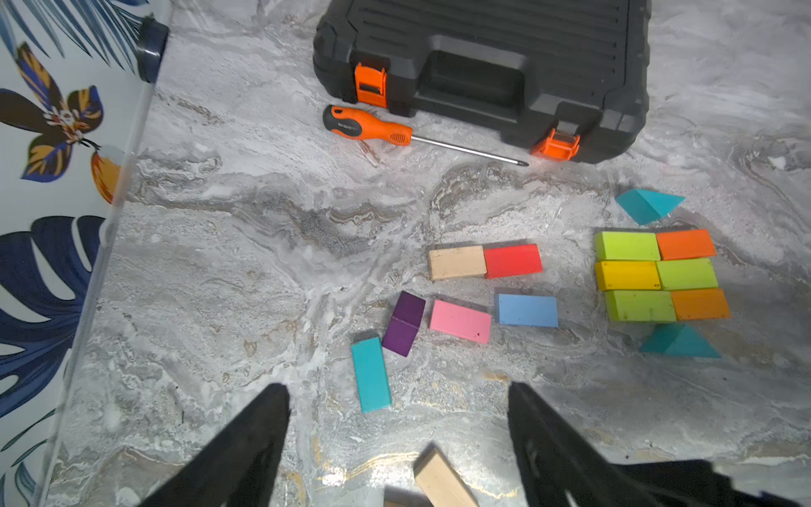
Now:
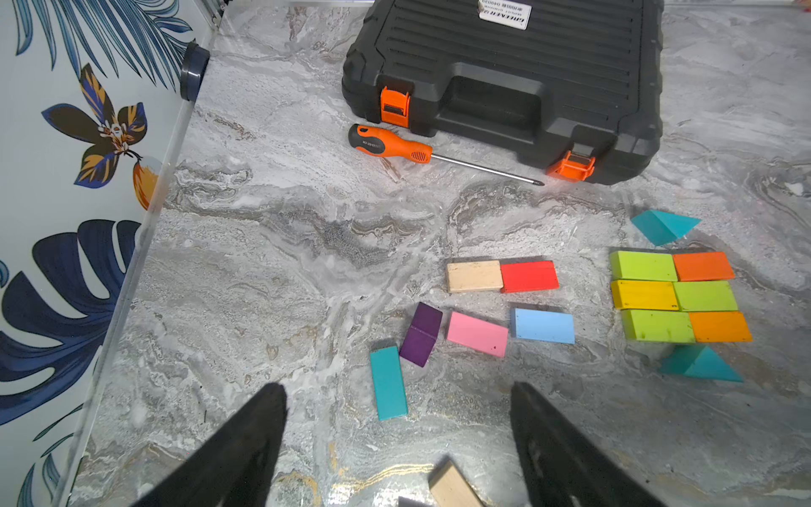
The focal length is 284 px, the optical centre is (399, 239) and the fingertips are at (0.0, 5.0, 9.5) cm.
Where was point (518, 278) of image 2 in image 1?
[502, 263]
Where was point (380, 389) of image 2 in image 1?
[362, 381]
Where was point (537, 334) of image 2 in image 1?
[520, 319]
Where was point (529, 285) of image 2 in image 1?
[512, 269]
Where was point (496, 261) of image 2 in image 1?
[479, 246]
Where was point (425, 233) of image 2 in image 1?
[406, 219]
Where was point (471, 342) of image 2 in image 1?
[455, 330]
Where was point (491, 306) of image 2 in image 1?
[475, 293]
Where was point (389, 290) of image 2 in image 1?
[370, 279]
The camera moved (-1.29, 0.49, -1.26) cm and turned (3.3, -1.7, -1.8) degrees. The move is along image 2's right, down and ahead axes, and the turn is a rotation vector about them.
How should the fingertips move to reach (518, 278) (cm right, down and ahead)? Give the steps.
Same point in image 1: (502, 263)
Lens distortion: small
With the camera's turn undone = (502, 263) rotated by (-3.3, 1.7, 1.8) degrees = (511, 283)
Shift in x = 511 - 518 = -7 px, too small to triangulate
Depth ≈ 31.4 cm
Right of the camera ≈ 13.2 cm
Down from the camera ≈ 4.0 cm
Offset = (right, down, depth) - fingertips = (13.2, 4.0, 31.4) - (0.0, 5.0, 9.5) = (13.2, -1.0, 21.9) cm
Would the fingertips close on that exact spot? no
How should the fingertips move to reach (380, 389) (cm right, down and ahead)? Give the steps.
Same point in image 1: (362, 381)
Lens distortion: small
With the camera's turn undone = (362, 381) rotated by (-3.3, 1.7, 1.8) degrees = (365, 400)
Shift in x = 365 - 380 = -15 px
Pixels from centre = 365 - 399 = -34 px
Depth = (focal length * move right - pixels from centre * move ahead) / shift = (284 * (-1.29) - (-34) * (-1.26)) / (-15) = (-366.36 - 42.84) / (-15) = -409.2 / (-15) = 27.3 cm
Right of the camera ≈ -1.9 cm
Down from the camera ≈ 13.5 cm
Offset = (right, down, depth) - fingertips = (-1.9, 13.5, 27.3) - (0.0, 5.0, 9.5) = (-1.9, 8.5, 17.8) cm
Would the fingertips close on that exact spot? no
